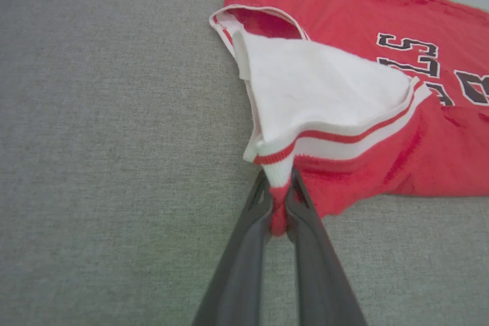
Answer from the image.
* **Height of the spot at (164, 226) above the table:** 0.0 centimeters
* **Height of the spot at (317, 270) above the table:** 6.8 centimeters
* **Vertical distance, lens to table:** 13.3 centimeters
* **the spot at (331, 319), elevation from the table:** 7.6 centimeters
